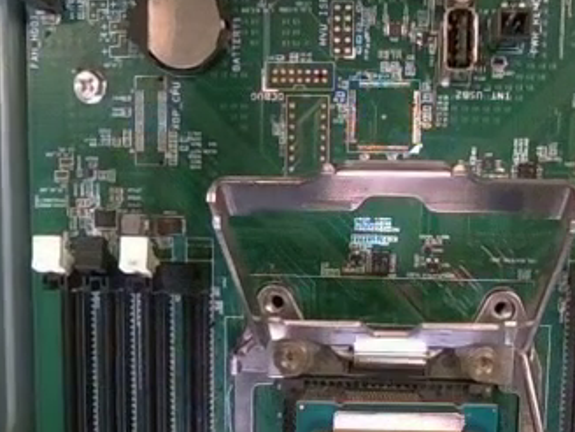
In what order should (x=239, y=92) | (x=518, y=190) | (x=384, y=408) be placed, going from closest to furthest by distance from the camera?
(x=518, y=190) < (x=384, y=408) < (x=239, y=92)

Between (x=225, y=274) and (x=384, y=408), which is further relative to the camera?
(x=225, y=274)

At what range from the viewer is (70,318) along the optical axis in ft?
0.564

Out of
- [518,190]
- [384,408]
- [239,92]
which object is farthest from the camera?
[239,92]

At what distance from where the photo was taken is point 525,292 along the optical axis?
16.2 centimetres

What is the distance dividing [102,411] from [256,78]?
0.298 ft

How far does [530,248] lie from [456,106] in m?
0.038

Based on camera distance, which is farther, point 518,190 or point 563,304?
point 563,304

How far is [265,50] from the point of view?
17.0 centimetres

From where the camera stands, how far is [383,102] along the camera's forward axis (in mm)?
167

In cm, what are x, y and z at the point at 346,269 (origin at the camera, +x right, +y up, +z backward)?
(1.4, -1.3, -16.8)

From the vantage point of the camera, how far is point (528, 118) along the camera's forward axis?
162mm

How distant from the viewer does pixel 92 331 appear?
17.3 cm

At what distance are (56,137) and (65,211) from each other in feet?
0.060

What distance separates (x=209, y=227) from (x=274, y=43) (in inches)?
1.85

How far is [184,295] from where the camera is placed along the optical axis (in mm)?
169

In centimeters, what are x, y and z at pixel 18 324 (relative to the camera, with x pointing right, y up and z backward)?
(-6.7, -2.7, -17.4)

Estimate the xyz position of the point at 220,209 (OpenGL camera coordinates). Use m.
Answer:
(-0.011, 0.001, -0.115)

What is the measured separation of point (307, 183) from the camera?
11.1cm

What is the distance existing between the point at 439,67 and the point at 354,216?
0.040 metres

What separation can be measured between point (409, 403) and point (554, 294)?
44 millimetres

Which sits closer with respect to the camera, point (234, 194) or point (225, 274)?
point (234, 194)

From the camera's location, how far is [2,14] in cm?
17.2
